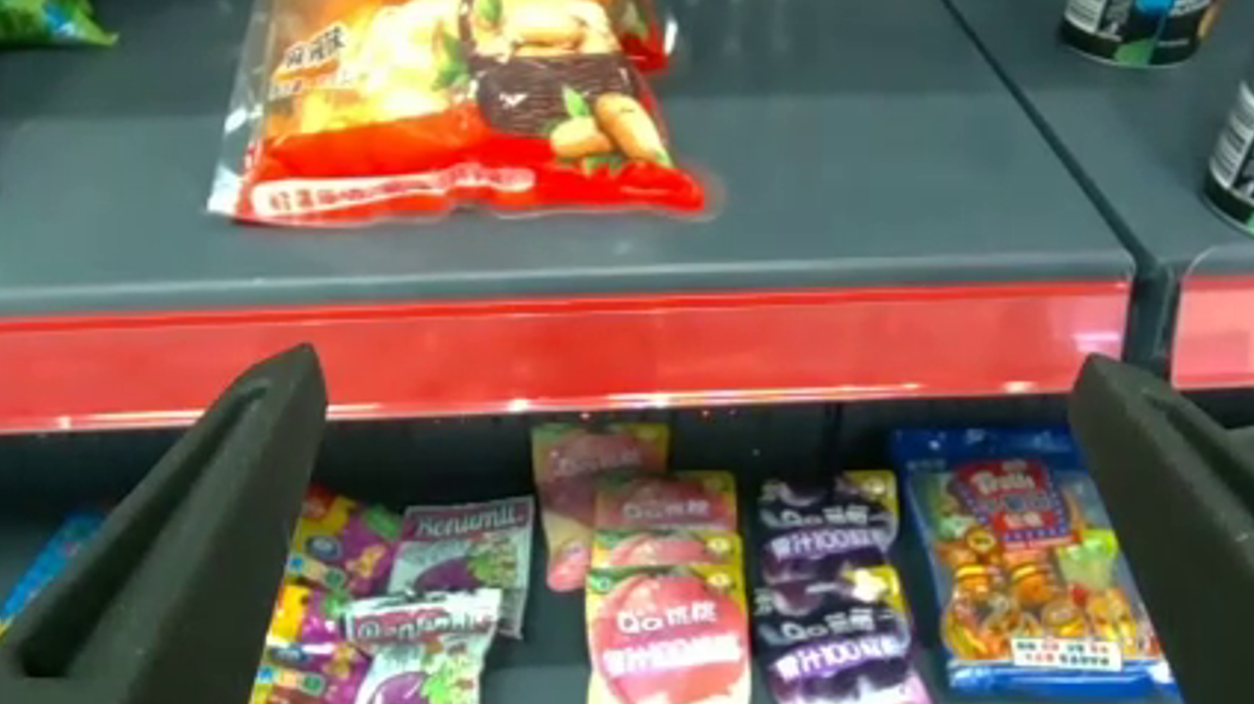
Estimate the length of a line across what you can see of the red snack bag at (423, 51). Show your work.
Physical size ≈ 18.6 cm
Opposite edges: (246, 51), (663, 51)
Apparent size = 663 − 246 = 417 px
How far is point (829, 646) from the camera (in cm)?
69.1
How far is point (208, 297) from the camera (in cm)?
33.3
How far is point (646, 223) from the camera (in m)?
0.36
